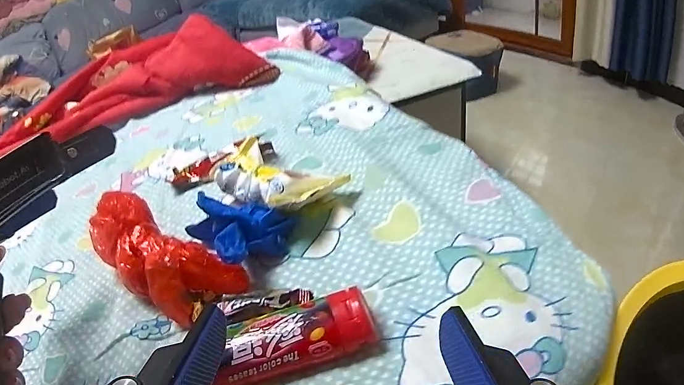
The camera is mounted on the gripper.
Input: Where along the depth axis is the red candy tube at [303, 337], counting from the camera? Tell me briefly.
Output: Looks like 182 mm.
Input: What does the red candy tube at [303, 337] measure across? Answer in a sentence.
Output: I'd put it at 34 mm.
